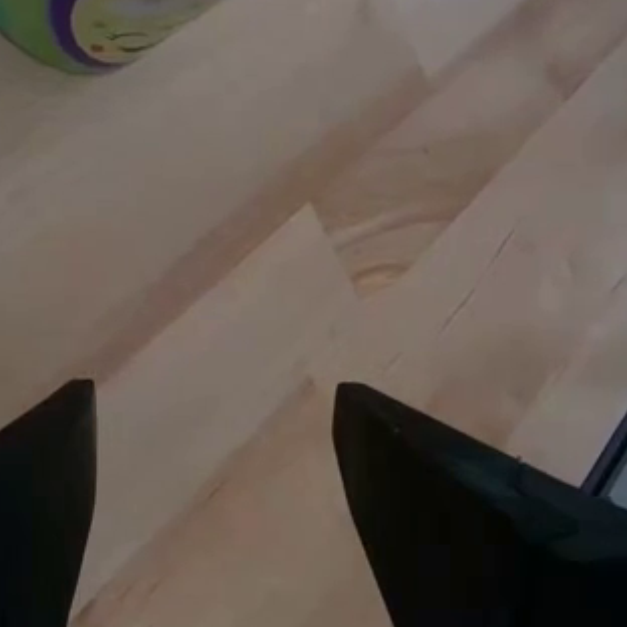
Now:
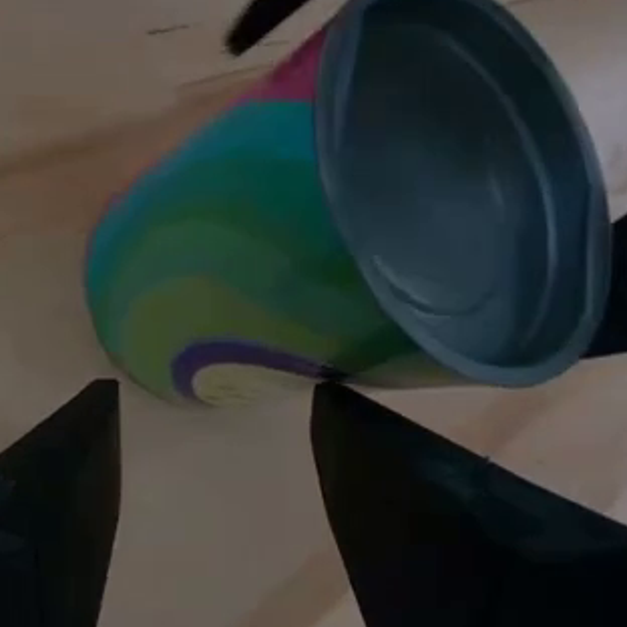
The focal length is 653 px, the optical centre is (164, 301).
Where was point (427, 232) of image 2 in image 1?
out of view
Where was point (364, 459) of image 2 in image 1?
on the gripper
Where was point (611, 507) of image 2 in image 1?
[489, 183]
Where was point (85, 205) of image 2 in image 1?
out of view
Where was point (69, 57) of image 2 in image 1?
out of view
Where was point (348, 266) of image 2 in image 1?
moved
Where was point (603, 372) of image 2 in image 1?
[486, 63]
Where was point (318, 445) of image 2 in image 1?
on the gripper
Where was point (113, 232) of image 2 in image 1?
out of view
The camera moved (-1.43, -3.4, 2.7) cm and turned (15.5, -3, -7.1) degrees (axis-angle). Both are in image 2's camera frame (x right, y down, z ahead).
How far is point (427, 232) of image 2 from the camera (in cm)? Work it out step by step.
In image 1: out of view, so can't triangulate
Estimated depth ≈ 10.3 cm
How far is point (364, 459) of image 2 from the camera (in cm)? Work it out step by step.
In image 1: it moves with the camera, so can't triangulate
Estimated depth ≈ 8.4 cm
